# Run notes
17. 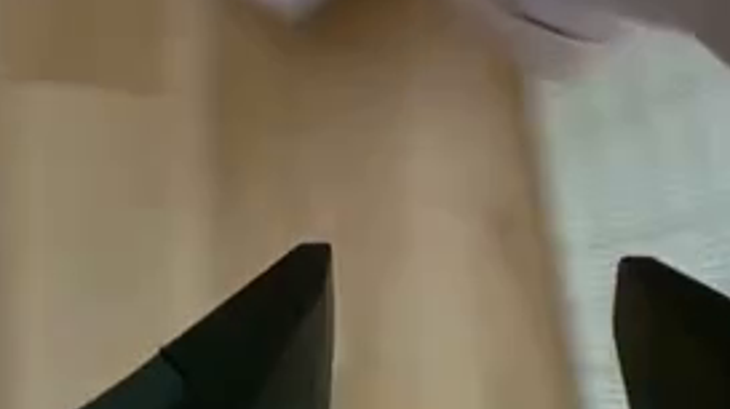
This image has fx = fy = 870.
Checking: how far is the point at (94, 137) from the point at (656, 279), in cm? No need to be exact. approx 18 cm
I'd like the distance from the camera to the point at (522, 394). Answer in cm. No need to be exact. Its depth is about 31 cm.
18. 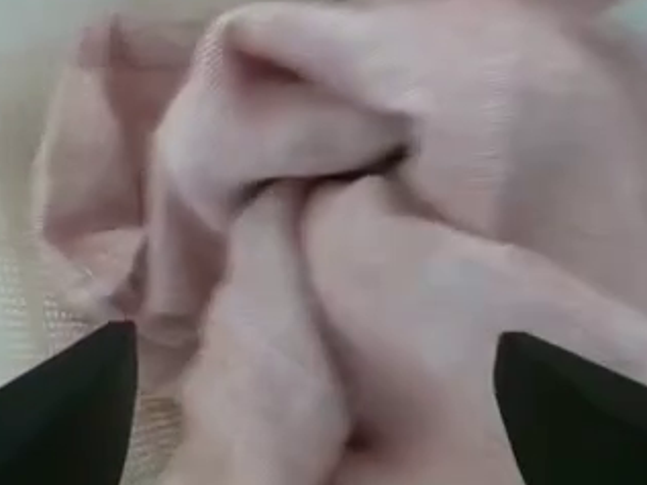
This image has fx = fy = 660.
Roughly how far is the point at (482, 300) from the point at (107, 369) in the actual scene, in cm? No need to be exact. Around 10 cm.
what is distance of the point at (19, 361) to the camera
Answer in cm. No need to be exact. 19 cm from the camera.
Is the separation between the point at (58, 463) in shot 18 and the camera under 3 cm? No.
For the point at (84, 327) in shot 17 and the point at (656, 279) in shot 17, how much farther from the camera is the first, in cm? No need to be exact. Depth difference is 13 cm.
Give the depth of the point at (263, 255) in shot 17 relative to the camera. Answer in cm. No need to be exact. The depth is 26 cm.
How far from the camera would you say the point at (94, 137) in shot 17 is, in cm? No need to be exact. Around 23 cm.
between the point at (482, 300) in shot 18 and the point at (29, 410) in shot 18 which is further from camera The point at (482, 300) in shot 18 is further away.
